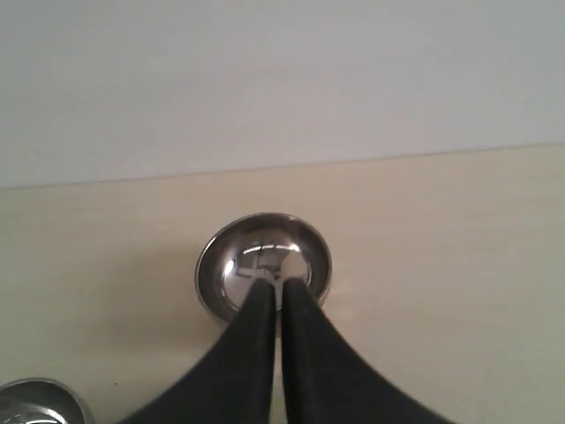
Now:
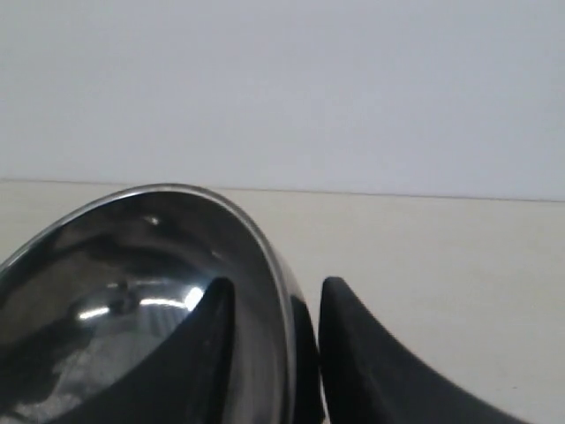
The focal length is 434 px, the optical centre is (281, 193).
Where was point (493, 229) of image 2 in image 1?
[332, 185]
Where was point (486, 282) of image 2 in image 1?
[325, 215]
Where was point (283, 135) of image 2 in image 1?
[192, 137]
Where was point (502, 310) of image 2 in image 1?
[333, 229]
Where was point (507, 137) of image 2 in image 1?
[329, 125]
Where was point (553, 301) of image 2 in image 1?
[362, 220]
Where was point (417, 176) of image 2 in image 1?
[285, 158]
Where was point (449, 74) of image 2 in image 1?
[284, 89]
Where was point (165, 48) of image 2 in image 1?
[104, 84]
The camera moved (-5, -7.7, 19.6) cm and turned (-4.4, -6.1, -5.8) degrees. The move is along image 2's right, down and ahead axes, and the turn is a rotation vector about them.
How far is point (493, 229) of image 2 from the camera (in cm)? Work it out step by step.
Match in image 1: (332, 185)
Lens distortion: small
Corrected for the turn = (332, 185) rotated by (4.4, 6.1, 5.8) degrees = (382, 159)
Parallax in x = 382 - 493 = -111 px
Pixels from centre = 382 - 281 = 101 px
Depth = (focal length * move right - pixels from centre * move ahead) / parallax = (434 * (-5) - 101 * 19.6) / (-111) = (-2170 - 1979.6) / (-111) = -4149.6 / (-111) = 37.4 cm
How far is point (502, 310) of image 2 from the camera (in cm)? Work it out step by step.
Match in image 1: (333, 229)
Lens distortion: small
Corrected for the turn = (333, 229) rotated by (4.4, 6.1, 5.8) degrees = (378, 203)
Parallax in x = 378 - 502 = -124 px
Pixels from centre = 378 - 281 = 97 px
Depth = (focal length * move right - pixels from centre * move ahead) / parallax = (434 * (-5) - 97 * 19.6) / (-124) = (-2170 - 1901.2) / (-124) = -4071.2 / (-124) = 32.8 cm
